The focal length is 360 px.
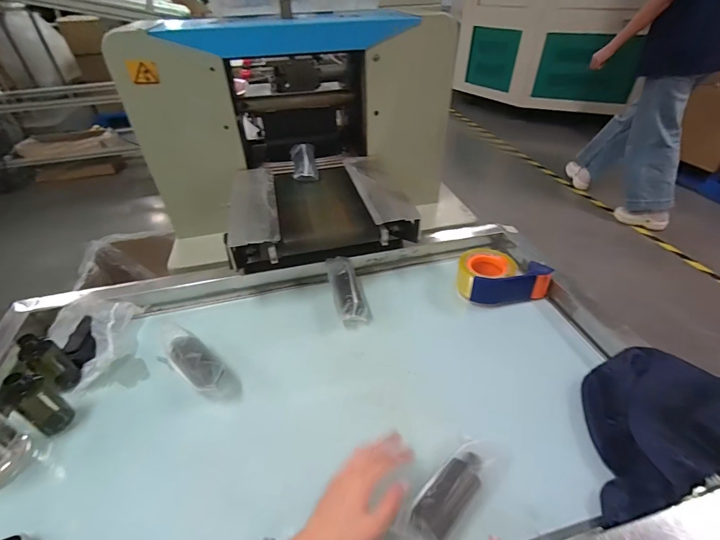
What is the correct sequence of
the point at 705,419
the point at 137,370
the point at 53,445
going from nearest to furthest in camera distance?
the point at 705,419 < the point at 53,445 < the point at 137,370

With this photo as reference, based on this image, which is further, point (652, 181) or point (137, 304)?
point (652, 181)

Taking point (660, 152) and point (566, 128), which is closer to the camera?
point (660, 152)

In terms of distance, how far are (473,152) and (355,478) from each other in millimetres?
2694

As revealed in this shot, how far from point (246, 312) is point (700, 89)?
8.358 feet

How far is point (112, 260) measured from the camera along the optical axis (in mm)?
1115

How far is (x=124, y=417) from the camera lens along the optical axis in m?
0.520

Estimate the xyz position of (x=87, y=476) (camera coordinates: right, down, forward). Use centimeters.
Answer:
(-35.8, 27.1, 47.0)

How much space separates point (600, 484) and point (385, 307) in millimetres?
391

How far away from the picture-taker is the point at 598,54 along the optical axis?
1632mm

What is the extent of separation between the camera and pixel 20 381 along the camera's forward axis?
44.6cm

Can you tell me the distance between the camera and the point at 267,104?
80.9cm

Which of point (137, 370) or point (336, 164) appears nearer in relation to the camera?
point (137, 370)

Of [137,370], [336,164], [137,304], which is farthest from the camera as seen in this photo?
[336,164]

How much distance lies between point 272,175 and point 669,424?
2.569 feet

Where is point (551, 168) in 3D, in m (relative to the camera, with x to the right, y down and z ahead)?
(1.259, -0.668, 2.350)

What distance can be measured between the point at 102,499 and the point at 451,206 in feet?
2.864

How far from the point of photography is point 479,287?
0.648 meters

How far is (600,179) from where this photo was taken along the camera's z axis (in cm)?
193.6

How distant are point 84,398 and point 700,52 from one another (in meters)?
2.171

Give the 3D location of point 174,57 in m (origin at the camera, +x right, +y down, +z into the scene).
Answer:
(-0.332, -0.382, 0.641)

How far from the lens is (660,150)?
158.3 cm

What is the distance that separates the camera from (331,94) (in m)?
0.820
